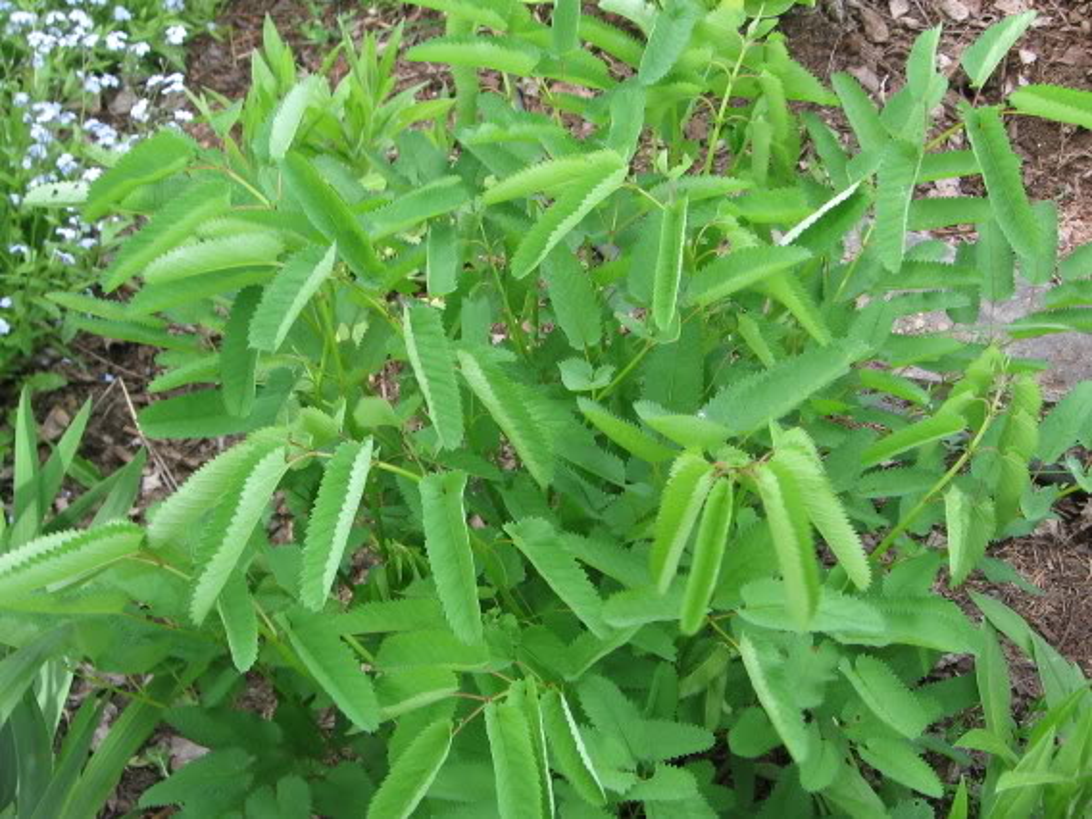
The green leaflet at 235,531 vs pixel 654,675: is the first one nearer the camera? True or false?
=> True.
Distance of pixel 166,418 from the lens? Use inches.
=> 32.8
Quick one: depth of pixel 272,239? Use inches.
=> 28.6
How far from the camera would you say pixel 918,573 is? Use inches.
=> 32.7
Say how far the green leaflet at 235,531 is from pixel 166,418. Use inches.
=> 7.2
